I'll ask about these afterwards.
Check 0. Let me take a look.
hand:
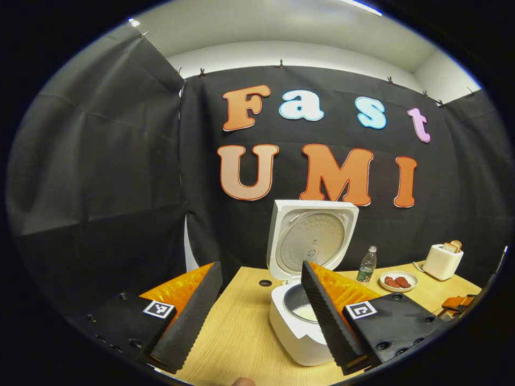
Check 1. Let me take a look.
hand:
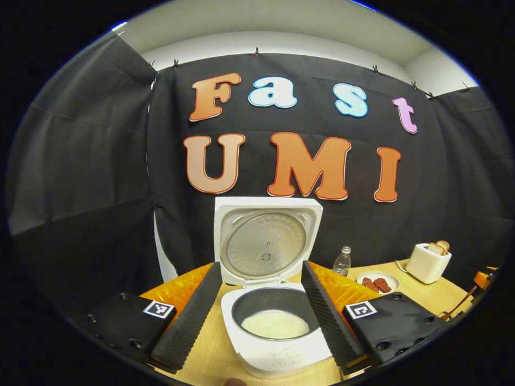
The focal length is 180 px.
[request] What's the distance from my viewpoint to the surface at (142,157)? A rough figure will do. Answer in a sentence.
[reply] From the viewpoint of this photo, the surface at (142,157) is 767 millimeters away.
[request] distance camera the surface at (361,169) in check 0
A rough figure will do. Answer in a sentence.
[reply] The range from the camera to the surface at (361,169) in check 0 is 722 millimeters.
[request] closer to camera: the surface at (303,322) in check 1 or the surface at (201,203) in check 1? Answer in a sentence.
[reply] Of the surface at (303,322) in check 1 and the surface at (201,203) in check 1, the shallower in depth is the surface at (303,322) in check 1.
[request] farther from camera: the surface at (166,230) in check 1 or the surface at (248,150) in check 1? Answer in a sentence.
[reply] Of the surface at (166,230) in check 1 and the surface at (248,150) in check 1, the one farther from the camera is the surface at (166,230) in check 1.
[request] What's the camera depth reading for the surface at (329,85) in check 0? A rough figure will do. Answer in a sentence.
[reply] Along the camera's viewing axis, the surface at (329,85) in check 0 is 733 millimeters out.
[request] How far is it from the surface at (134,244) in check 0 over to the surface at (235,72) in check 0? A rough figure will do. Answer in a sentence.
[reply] The actual distance between the surface at (134,244) in check 0 and the surface at (235,72) in check 0 is close to 1233 millimeters.
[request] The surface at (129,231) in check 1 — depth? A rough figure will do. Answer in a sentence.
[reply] The distance between the lens and the surface at (129,231) in check 1 is 632 millimeters.
